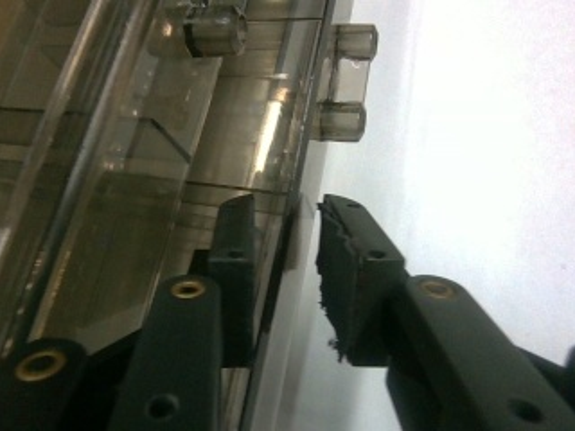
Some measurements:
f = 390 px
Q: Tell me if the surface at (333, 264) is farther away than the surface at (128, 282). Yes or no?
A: yes
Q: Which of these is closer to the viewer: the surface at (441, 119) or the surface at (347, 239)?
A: the surface at (347, 239)
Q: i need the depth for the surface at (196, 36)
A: roughly 0.079m
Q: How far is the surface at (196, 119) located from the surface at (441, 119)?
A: roughly 0.115m
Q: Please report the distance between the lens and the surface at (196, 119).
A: roughly 0.077m
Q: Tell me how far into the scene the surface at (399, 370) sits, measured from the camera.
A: roughly 0.070m
